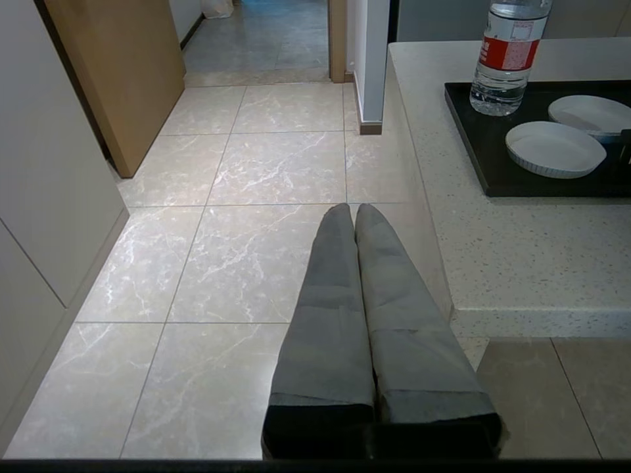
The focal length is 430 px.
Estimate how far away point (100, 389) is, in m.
1.23
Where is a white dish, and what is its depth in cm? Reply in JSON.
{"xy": [553, 150], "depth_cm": 48.7}
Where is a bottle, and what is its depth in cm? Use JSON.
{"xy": [515, 25], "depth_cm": 48.4}
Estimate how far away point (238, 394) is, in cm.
121.5
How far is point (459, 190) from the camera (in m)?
0.46
